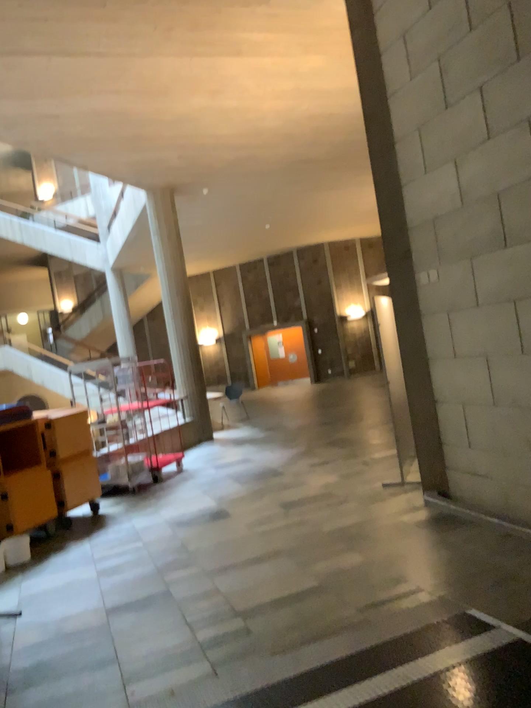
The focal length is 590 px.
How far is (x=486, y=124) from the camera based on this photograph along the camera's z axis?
423cm

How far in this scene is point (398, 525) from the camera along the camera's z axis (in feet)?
15.8

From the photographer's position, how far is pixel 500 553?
395cm

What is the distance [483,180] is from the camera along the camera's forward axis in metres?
4.36

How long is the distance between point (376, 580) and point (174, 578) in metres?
1.56

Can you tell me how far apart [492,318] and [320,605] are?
243cm

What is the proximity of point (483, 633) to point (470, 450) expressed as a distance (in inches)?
82.3

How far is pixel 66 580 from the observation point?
477cm

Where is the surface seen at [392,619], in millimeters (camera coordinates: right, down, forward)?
(698, 1481, 3287)

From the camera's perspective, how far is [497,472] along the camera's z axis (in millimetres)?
4594

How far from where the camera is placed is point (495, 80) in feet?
13.4

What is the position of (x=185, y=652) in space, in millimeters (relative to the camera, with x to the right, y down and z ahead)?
(-455, 1686, 3330)

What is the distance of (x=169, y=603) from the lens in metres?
4.04

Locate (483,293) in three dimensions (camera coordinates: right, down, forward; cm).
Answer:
(166, -45, 453)

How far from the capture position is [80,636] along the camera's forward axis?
3750 mm
